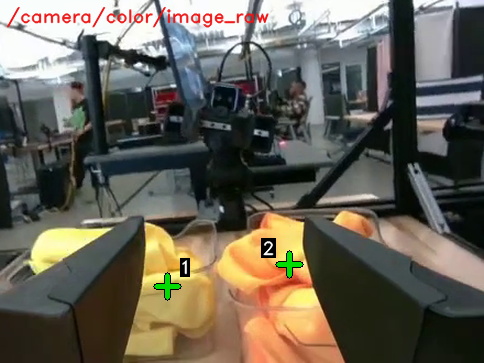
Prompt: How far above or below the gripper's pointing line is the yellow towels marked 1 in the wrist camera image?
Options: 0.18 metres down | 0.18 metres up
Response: 0.18 metres down

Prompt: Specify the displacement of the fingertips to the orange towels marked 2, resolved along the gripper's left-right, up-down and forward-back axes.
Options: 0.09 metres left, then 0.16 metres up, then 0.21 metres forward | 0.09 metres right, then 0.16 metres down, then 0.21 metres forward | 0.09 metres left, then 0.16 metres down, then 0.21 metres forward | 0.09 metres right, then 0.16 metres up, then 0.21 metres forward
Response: 0.09 metres right, then 0.16 metres down, then 0.21 metres forward

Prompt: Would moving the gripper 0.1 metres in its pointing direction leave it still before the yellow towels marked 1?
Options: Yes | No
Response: Yes

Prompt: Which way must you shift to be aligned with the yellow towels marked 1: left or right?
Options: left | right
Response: left

